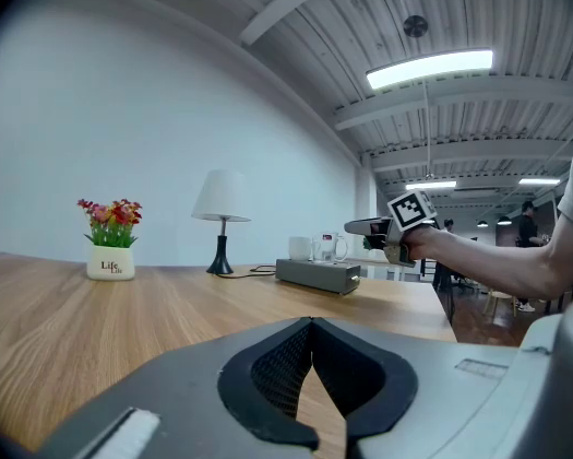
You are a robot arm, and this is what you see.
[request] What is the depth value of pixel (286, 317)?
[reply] about 243mm
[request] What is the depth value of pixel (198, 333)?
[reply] about 175mm
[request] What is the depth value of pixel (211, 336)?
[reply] about 174mm
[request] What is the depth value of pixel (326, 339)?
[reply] about 81mm
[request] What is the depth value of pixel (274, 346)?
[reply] about 65mm
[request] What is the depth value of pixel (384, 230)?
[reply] about 320mm
